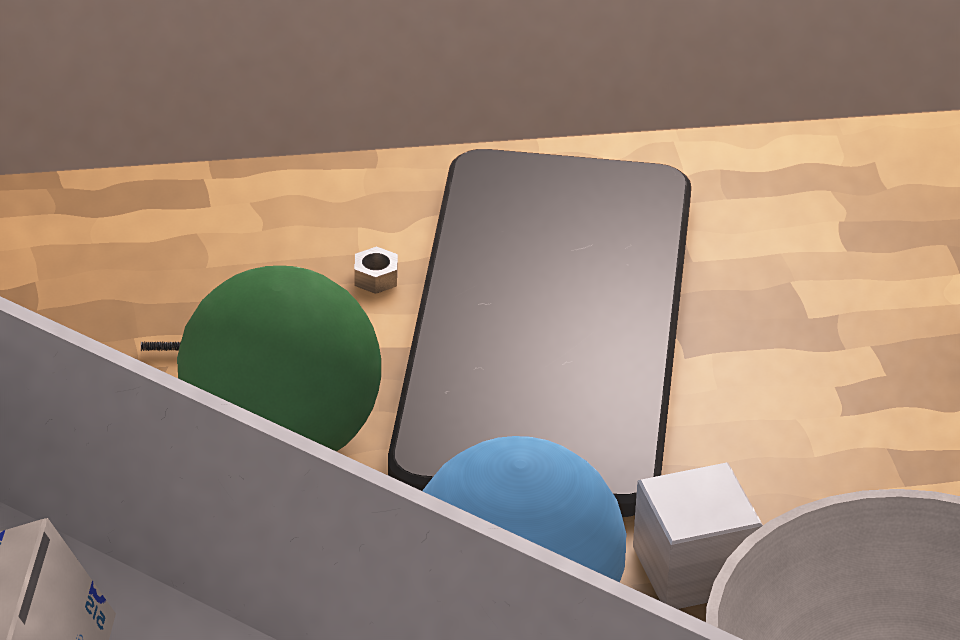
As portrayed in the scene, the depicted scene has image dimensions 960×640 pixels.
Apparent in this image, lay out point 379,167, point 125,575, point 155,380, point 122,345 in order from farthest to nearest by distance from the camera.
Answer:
point 379,167, point 122,345, point 125,575, point 155,380

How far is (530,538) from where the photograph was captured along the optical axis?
2.444 feet

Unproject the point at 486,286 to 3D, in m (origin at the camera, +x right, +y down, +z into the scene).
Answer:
(0.002, -0.010, 0.888)

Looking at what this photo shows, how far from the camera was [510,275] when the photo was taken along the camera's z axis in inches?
35.12

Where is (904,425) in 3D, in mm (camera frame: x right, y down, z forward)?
(122, 30, 855)

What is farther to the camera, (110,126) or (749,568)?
(110,126)

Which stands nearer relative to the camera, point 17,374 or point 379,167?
point 17,374

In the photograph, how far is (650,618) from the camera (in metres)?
0.691

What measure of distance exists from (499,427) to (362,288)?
0.082 meters

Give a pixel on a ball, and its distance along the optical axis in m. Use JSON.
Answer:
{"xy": [286, 352], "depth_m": 0.798}

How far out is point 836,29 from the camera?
1.296 m

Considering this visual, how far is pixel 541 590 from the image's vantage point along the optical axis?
70.8 cm

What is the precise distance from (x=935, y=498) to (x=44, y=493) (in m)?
0.239

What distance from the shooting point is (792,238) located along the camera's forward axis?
3.026 feet

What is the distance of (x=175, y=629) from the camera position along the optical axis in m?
0.783

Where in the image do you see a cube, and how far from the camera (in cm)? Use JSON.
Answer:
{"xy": [690, 530], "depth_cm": 78.2}

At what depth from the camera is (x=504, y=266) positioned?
35.25 inches

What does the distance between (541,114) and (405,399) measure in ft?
1.544

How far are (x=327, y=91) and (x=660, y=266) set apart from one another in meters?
0.408
